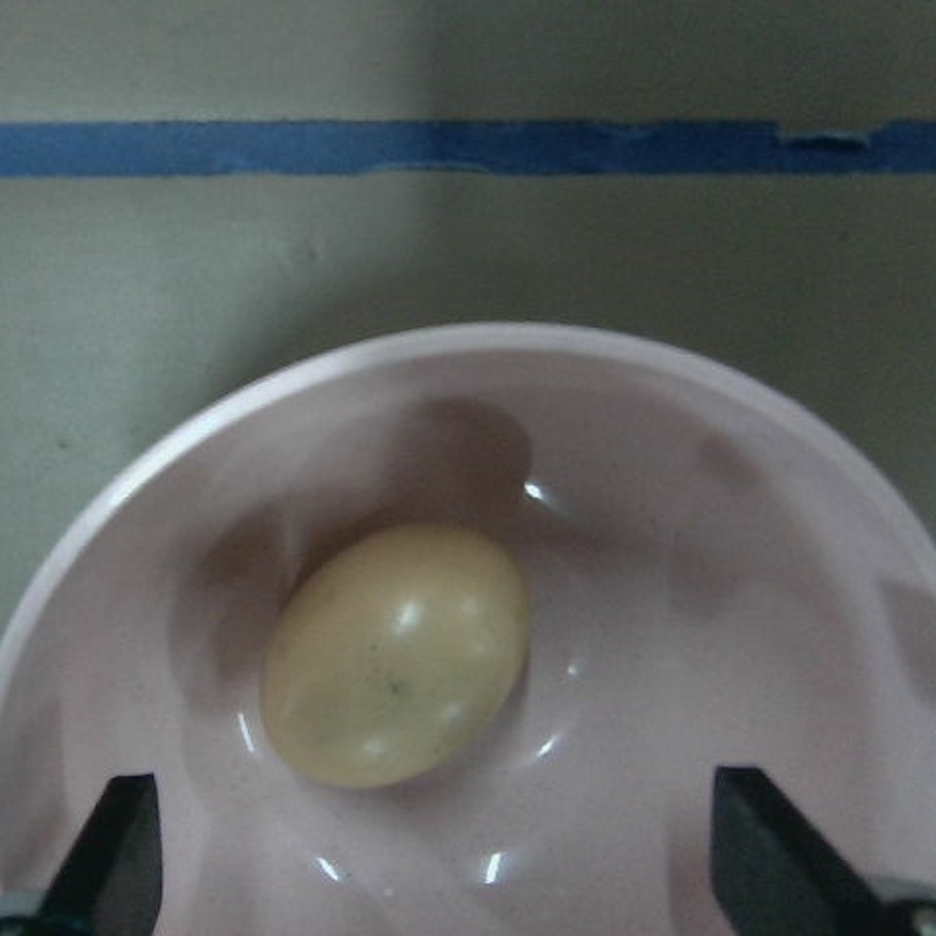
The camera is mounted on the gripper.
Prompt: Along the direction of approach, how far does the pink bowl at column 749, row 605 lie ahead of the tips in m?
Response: 0.009

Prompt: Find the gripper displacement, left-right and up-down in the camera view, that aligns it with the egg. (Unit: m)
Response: left: 0.005, up: 0.025

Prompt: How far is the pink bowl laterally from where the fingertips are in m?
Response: right: 0.059

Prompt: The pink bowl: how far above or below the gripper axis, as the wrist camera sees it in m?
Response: up: 0.032

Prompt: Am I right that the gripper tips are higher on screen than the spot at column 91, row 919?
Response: yes

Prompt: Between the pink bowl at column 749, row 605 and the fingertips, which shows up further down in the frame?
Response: the fingertips

